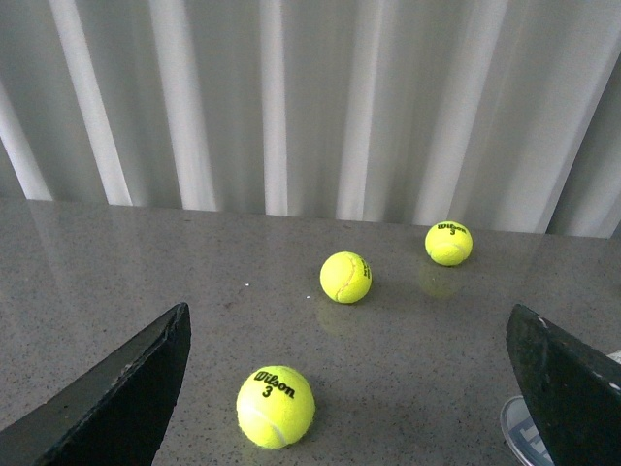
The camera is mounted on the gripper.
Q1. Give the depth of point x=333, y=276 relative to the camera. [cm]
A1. approx. 49.0 centimeters

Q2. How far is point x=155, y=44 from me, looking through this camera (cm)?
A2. approx. 57.1 centimeters

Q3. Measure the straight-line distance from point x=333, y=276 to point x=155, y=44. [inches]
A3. approx. 17.0 inches

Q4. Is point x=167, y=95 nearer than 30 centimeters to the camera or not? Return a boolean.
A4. false

